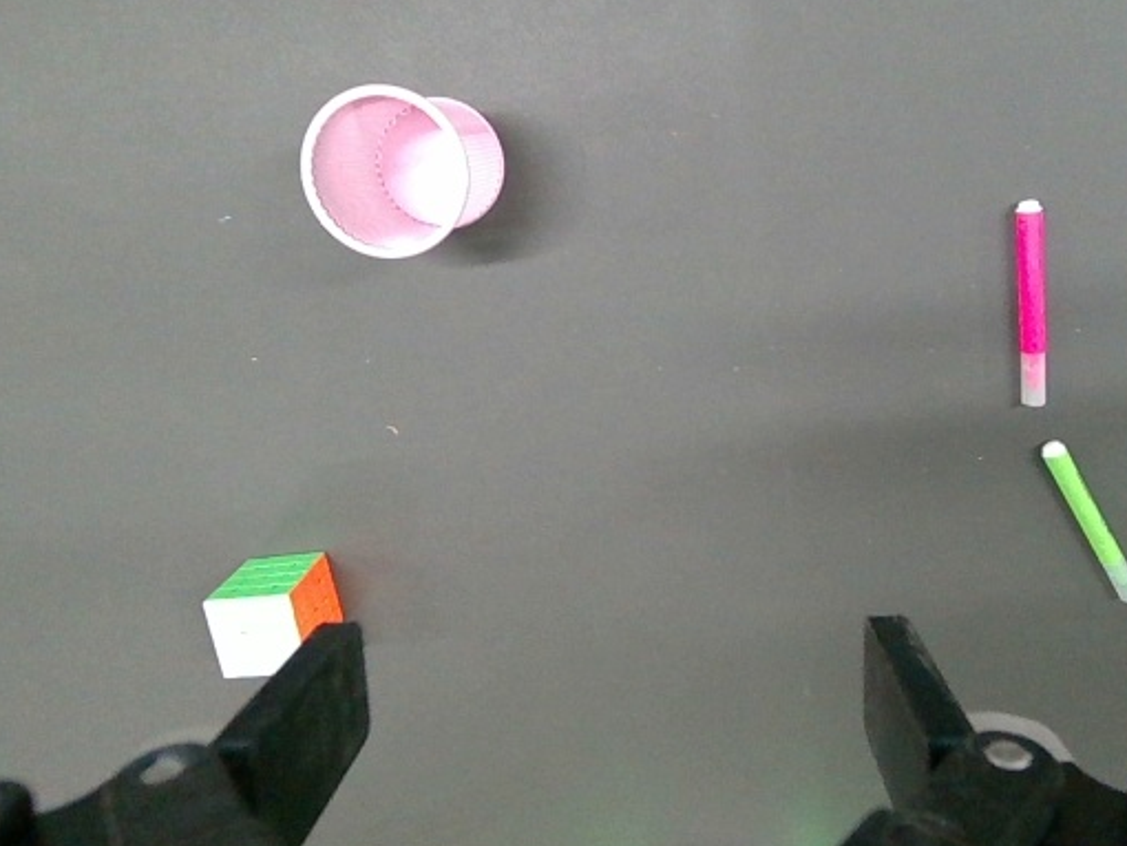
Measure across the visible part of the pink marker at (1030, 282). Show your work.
True size: about 13.3 cm
Edges: (1029, 199), (1033, 405)
Apparent size = sqrt((1033 - 1029)^2 + (405 - 199)^2) = 206 px
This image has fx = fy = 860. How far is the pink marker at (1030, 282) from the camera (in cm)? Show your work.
Distance from the camera = focal length * true size / apparent size = 860 * 13.3 / 206 = 55.5 cm
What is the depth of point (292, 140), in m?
0.539
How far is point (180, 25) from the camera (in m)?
0.524
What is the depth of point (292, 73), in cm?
52.9
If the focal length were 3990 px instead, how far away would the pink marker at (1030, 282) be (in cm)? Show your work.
Distance from the camera = focal length * true size / apparent size = 3990 * 13.3 / 206 = 257.6 cm
